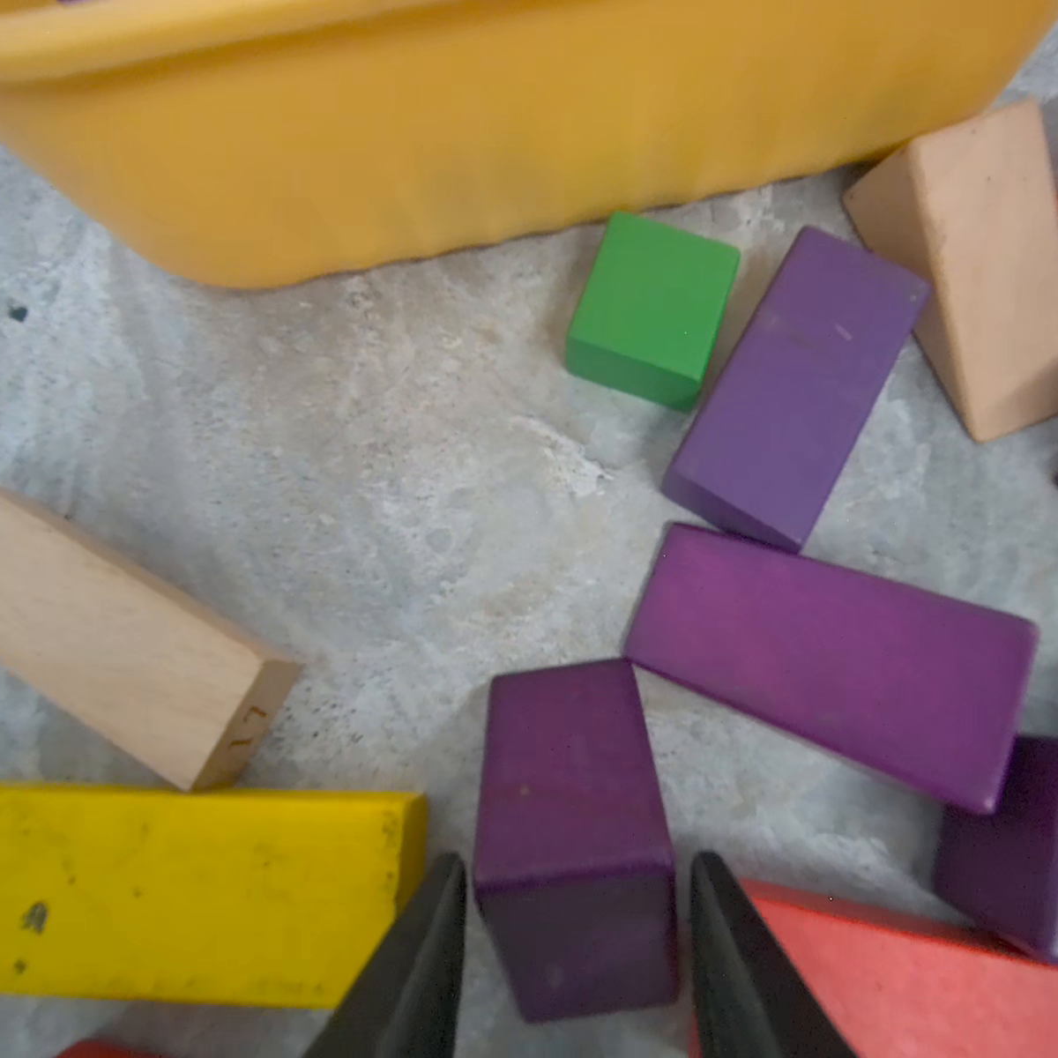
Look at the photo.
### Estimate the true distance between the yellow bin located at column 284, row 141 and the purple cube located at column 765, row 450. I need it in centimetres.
About 9.7cm apart.

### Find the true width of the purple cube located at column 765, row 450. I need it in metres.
0.028m

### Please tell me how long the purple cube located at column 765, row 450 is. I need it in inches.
2.4in.

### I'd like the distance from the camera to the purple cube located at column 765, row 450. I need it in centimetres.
The purple cube located at column 765, row 450 sits about 11.3cm away.

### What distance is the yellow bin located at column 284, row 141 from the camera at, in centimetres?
The camera is 9.7cm from the yellow bin located at column 284, row 141.

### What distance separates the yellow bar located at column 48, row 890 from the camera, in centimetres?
The camera is 10.0cm from the yellow bar located at column 48, row 890.

